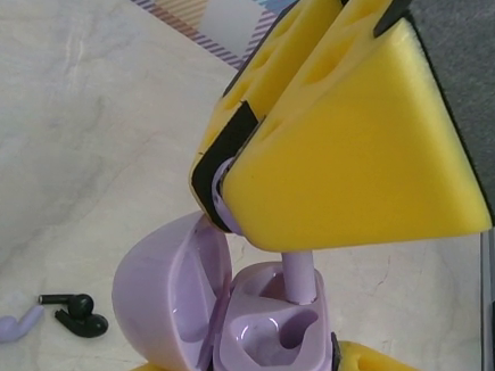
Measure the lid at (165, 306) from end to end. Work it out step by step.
Physical span ≈ 2.8 cm
Endpoints: (149, 360), (194, 213)
Span in pixels = √((194 − 149)² + (360 − 213)²) = 154 px
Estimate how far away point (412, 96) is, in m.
0.06
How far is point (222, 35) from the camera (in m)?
0.72
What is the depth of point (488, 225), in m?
0.07
